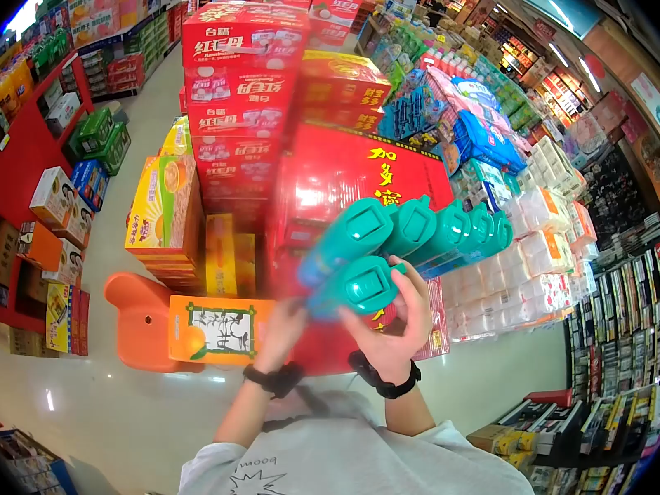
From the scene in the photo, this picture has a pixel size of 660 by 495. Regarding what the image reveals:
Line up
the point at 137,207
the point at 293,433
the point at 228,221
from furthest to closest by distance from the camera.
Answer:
1. the point at 228,221
2. the point at 137,207
3. the point at 293,433

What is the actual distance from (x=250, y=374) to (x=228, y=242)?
67.9 centimetres

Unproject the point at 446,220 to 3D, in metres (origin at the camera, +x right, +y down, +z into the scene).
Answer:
(0.163, -0.037, 0.326)

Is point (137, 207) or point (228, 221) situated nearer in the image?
point (137, 207)

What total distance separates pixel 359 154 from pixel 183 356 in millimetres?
743

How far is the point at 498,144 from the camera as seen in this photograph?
130.5 centimetres

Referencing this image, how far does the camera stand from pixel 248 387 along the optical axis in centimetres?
33.0

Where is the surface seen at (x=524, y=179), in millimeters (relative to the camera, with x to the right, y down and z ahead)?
(1347, -470, 1327)

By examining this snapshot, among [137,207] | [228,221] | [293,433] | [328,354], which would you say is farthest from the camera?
[228,221]

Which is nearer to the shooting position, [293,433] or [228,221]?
[293,433]

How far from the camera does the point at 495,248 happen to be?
37.6 cm

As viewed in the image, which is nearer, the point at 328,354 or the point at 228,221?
the point at 328,354

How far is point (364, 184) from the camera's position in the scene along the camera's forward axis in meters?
0.513

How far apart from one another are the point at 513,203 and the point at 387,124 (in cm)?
135.0

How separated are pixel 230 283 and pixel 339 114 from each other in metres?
0.713

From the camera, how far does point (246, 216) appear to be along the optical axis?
1.101 meters

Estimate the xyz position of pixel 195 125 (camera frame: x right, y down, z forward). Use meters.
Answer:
(-0.365, -0.332, 0.561)

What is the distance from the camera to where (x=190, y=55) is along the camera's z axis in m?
0.361

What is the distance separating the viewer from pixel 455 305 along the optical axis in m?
1.269

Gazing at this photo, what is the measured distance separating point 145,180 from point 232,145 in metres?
0.326

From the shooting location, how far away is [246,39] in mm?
366

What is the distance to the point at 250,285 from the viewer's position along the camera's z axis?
3.632ft

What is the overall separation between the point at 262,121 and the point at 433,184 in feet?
1.571
